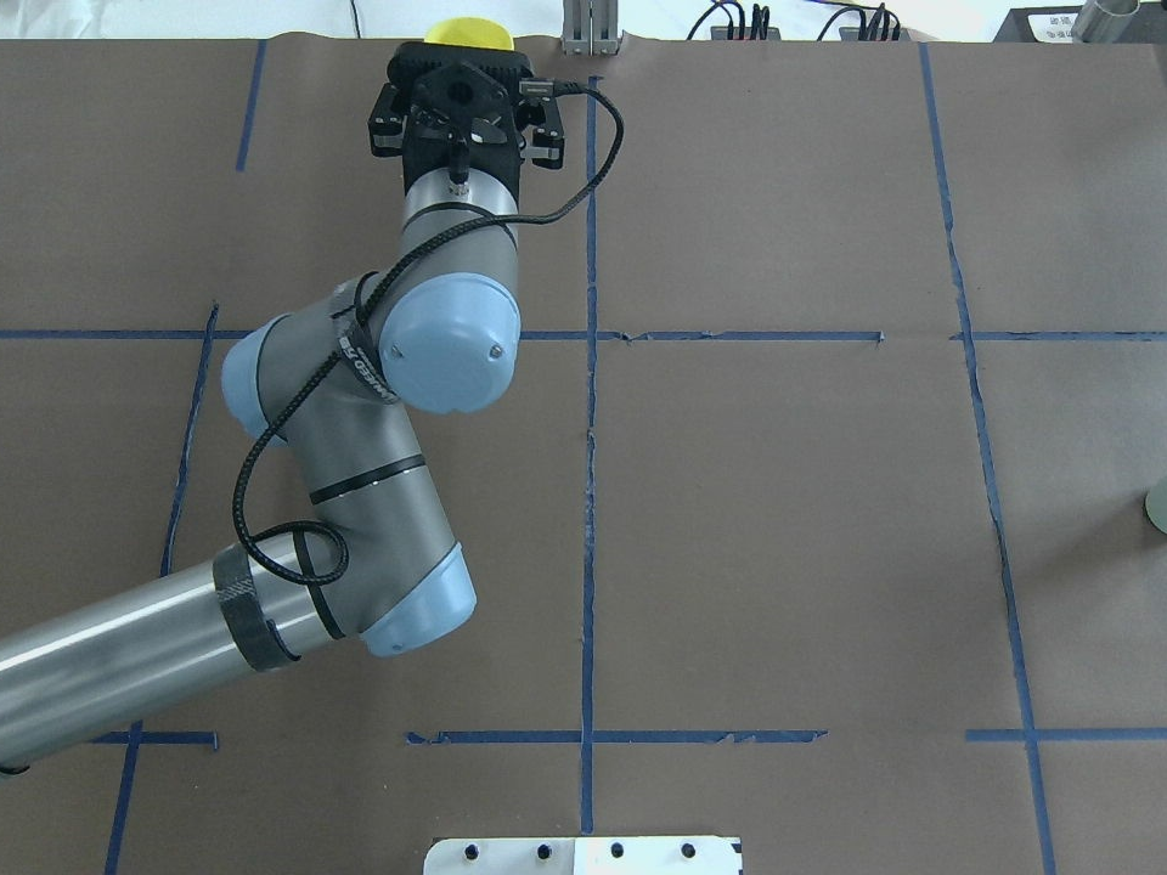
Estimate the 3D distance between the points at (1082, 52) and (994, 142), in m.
0.185
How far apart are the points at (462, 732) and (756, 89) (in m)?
0.789
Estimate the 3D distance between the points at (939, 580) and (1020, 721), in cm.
13.9
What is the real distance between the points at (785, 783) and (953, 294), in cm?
53.5
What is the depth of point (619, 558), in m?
0.815
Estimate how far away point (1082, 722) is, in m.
0.763
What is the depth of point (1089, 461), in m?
0.853
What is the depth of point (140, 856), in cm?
71.6
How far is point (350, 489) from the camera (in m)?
0.514
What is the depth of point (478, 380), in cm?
48.3
